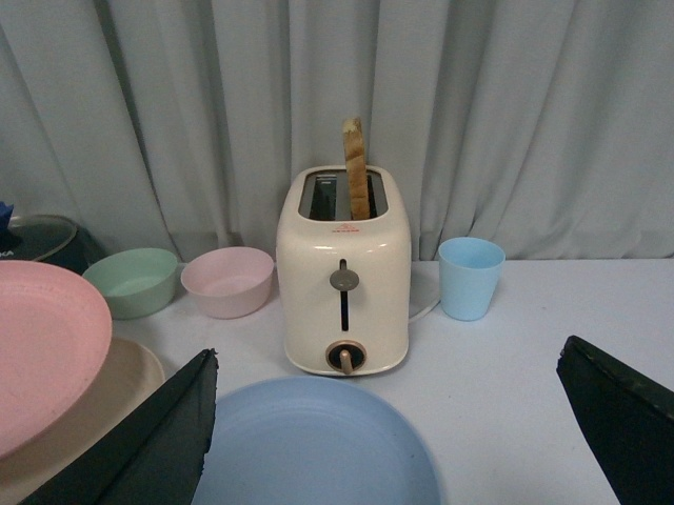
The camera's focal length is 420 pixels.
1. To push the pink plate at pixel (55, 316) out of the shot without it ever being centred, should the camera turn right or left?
right
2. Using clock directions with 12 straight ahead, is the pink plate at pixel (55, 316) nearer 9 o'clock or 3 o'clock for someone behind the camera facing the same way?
9 o'clock
